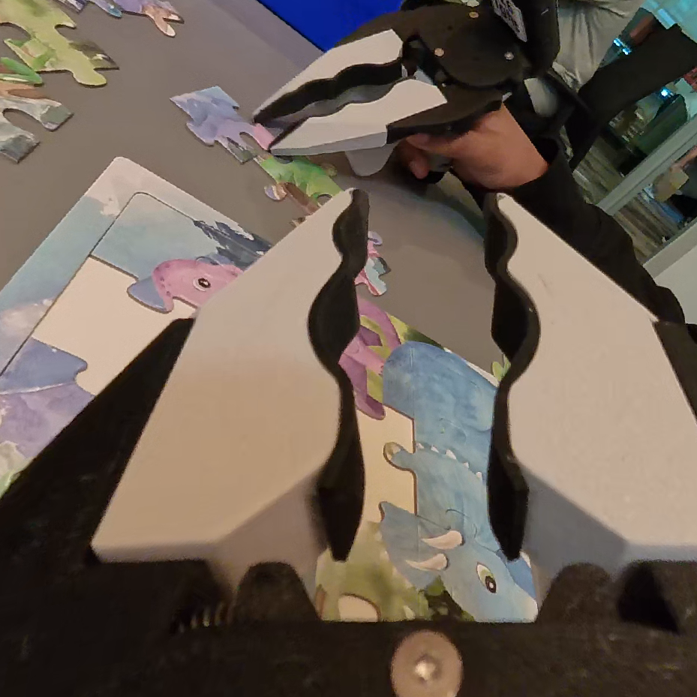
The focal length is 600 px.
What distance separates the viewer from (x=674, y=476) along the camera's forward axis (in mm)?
69

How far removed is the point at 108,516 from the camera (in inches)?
2.92

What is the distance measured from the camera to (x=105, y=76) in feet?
0.930

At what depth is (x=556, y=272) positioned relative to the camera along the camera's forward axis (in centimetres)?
10.1

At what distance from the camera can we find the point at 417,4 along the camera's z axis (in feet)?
1.635

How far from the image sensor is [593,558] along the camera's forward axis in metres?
0.067

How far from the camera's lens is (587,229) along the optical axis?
1.312 ft

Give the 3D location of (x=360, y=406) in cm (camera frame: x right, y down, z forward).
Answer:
(0.8, 2.1, 25.2)

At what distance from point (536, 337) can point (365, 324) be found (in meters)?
0.199

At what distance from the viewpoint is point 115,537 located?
0.072 meters

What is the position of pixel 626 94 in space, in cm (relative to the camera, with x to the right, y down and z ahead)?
(100.7, -91.4, 194.0)

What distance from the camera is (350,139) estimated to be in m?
0.322

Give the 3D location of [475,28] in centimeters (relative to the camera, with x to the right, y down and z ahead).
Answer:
(7.9, -19.6, 33.8)
